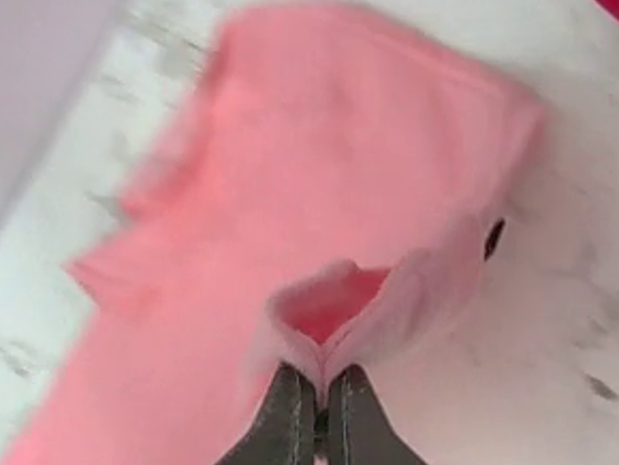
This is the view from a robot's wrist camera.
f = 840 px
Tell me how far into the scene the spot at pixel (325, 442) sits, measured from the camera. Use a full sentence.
From the viewpoint of this photo, the spot at pixel (325, 442) is 10.8 centimeters away.
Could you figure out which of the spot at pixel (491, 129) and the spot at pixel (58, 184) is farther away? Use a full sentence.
Comparing the spot at pixel (491, 129) with the spot at pixel (58, 184), the object at greater depth is the spot at pixel (58, 184).
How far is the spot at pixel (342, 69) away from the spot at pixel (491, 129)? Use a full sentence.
The spot at pixel (342, 69) and the spot at pixel (491, 129) are 8.5 centimeters apart.
